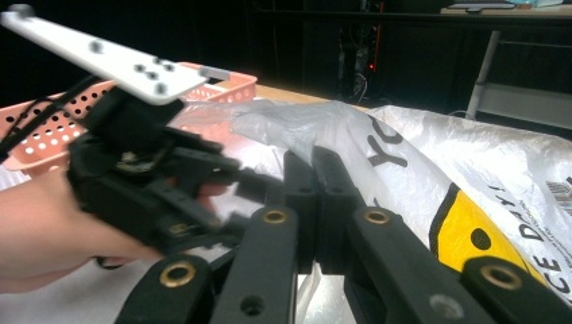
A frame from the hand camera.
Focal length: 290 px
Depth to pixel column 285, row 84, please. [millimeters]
1609 mm, roughly.

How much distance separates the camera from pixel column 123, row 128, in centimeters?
Roughly 15.3 cm.

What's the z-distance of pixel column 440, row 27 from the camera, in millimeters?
Roughly 921 mm from the viewpoint.

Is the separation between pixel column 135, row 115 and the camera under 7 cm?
no

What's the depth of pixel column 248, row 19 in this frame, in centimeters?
Estimated at 141.3 cm.

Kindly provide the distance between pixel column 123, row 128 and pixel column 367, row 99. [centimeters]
approx 190.5 cm

